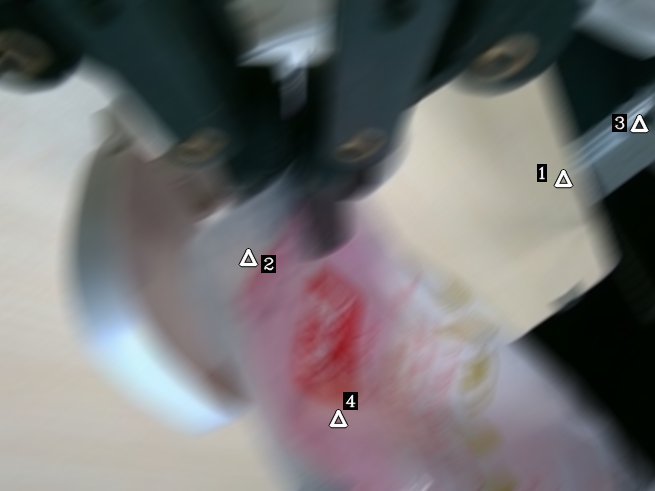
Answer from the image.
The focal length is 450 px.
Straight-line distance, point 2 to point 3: 1.569 metres.
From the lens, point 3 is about 1.279 metres away.
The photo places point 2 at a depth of 0.080 metres.
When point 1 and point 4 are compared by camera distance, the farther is point 1.
